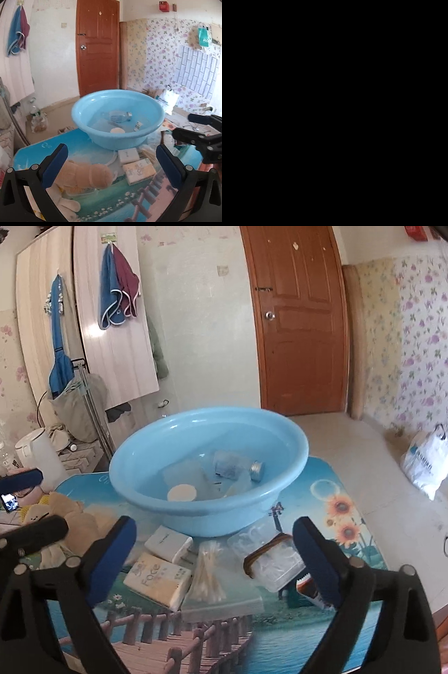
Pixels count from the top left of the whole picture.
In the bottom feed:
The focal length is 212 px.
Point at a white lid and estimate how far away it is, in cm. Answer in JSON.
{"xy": [182, 493], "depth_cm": 26.5}
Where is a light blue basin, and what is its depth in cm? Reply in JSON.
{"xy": [155, 502], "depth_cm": 17.9}
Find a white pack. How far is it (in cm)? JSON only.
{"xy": [169, 543], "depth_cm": 21.9}
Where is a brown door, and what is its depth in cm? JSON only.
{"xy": [300, 319], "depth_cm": 131.8}
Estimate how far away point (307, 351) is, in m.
1.476
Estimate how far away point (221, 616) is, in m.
0.146
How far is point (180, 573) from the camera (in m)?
0.188
